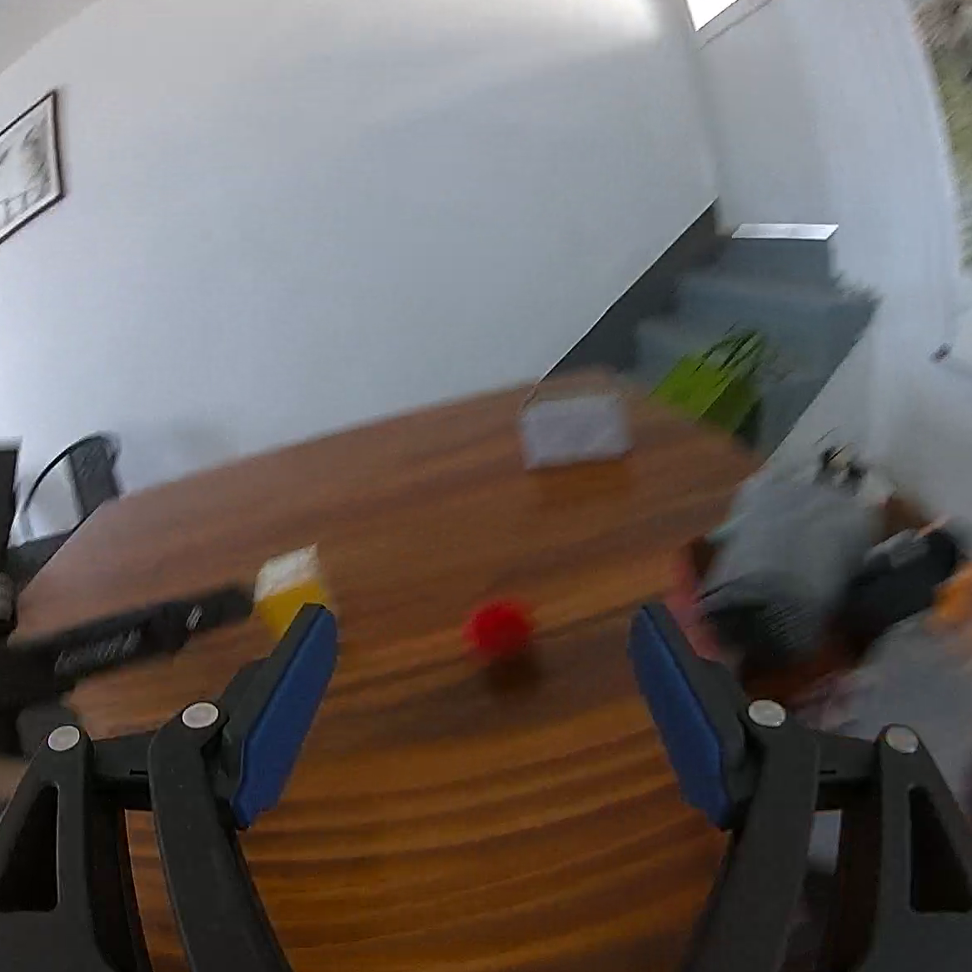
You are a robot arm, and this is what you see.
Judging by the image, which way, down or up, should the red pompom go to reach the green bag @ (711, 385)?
up
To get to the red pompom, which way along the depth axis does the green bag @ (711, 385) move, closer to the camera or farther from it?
closer
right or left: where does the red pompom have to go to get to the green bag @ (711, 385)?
right
